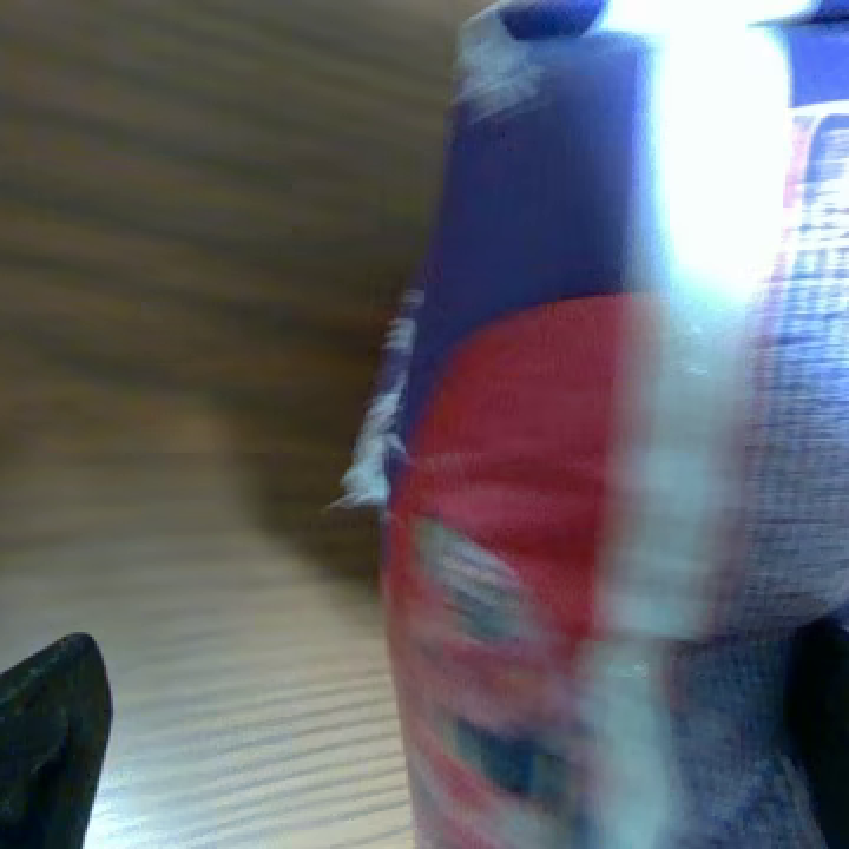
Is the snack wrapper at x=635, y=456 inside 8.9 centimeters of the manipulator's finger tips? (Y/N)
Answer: Y
